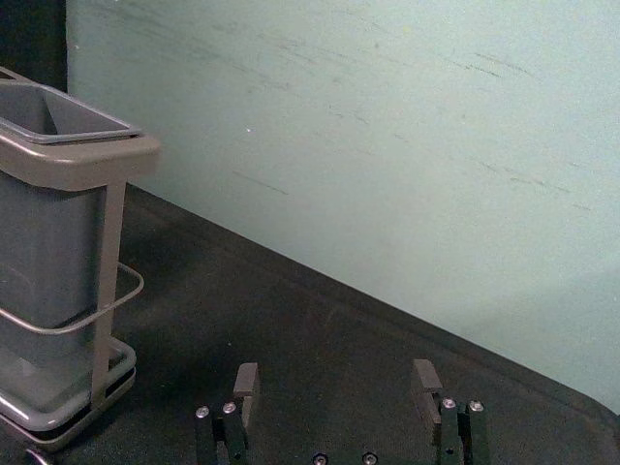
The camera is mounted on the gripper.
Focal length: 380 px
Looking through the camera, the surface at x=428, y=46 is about 58.0 cm away.
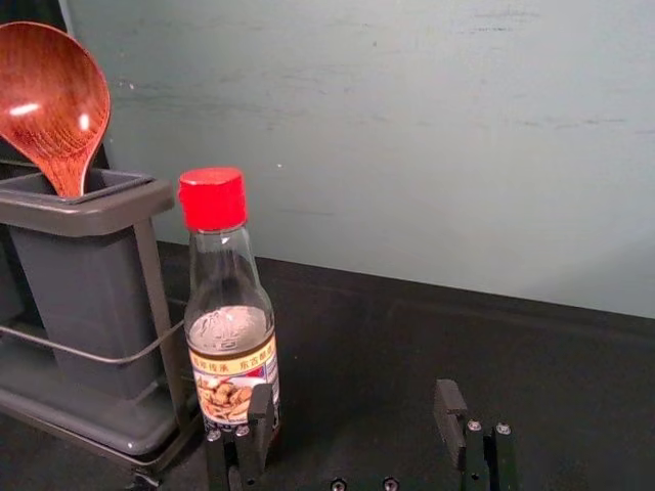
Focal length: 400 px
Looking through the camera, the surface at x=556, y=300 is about 69.3 cm away.
